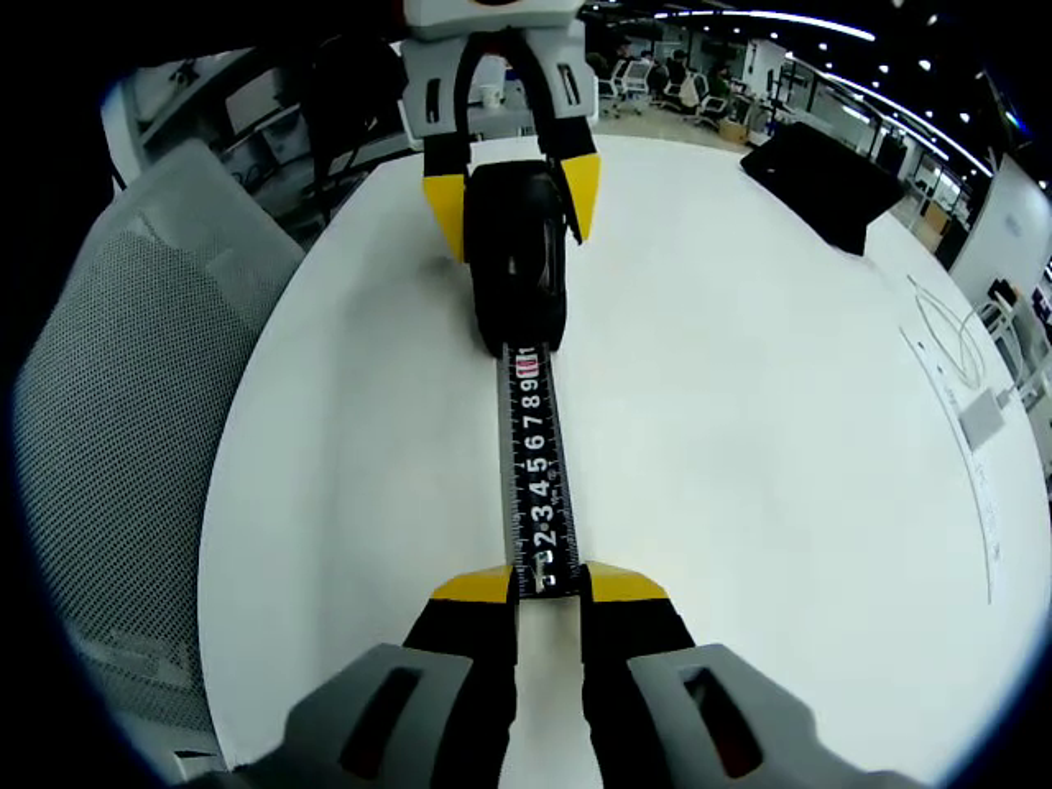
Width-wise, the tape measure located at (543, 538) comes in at 2.3cm.
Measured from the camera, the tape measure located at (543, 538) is 12.1cm away.
